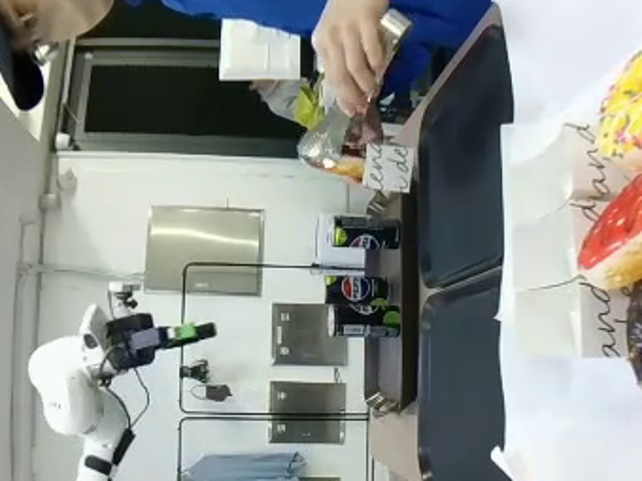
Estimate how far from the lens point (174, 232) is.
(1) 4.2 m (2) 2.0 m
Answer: 1
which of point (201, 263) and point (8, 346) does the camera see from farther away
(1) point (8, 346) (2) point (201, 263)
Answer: 2
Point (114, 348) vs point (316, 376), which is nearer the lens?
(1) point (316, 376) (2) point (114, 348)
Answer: 2
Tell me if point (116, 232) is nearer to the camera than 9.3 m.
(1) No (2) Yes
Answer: 2
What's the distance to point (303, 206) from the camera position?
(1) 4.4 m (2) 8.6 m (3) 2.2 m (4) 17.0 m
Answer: 1
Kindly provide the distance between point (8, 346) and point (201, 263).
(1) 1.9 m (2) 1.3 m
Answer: 2
